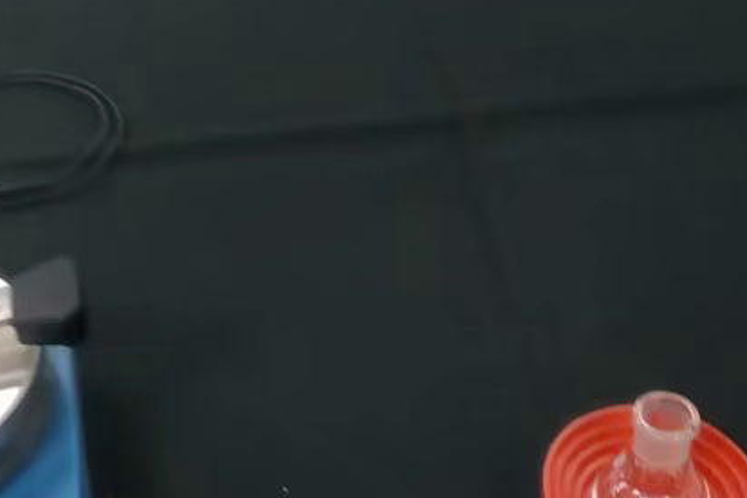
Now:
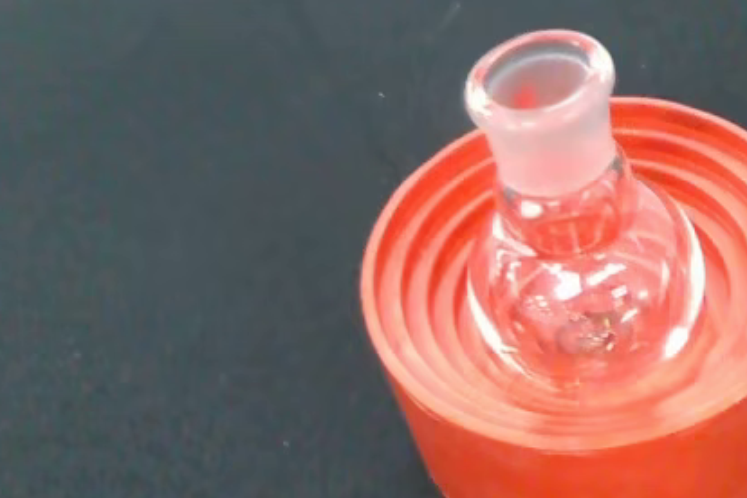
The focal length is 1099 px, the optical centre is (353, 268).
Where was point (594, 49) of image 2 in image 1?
[691, 409]
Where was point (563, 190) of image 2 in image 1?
[660, 464]
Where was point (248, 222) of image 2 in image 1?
[454, 400]
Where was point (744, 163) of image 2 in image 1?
[740, 471]
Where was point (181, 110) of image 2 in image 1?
[421, 315]
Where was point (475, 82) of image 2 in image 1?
[635, 406]
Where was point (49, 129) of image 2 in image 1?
[338, 298]
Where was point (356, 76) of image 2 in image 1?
[531, 330]
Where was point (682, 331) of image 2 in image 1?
out of view
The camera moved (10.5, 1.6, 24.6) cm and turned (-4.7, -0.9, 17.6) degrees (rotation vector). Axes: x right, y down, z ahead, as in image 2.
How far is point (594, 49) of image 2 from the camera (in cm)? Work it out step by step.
Same point in image 1: (691, 409)
Lens distortion: small
Without the rotation = (691, 409) rotated by (4.7, 0.9, -17.6) degrees = (722, 209)
Shift in y = 209 − 49 = 160 px
Pixels from centre = 209 − 268 = -59 px
Depth = (focal length × move down − pixels from centre × move ahead) / shift = (1099 × 1.6 − (-59) × 24.6) / 160 = (1758.4 − (-1451.4)) / 160 = 3209.8 / 160 = 20.1 cm
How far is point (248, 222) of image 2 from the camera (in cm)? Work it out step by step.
Same point in image 1: (454, 400)
Lens distortion: small
Without the rotation = (454, 400) rotated by (4.7, 0.9, -17.6) degrees = (492, 272)
Shift in x = 492 − 248 = 244 px
Pixels from centre = 492 − 353 = 139 px
Depth = (focal length × move right − pixels from centre × move ahead) / shift = (1099 × 10.5 − 139 × 24.6) / 244 = (11539.5 − 3419.4) / 244 = 8120.1 / 244 = 33.3 cm
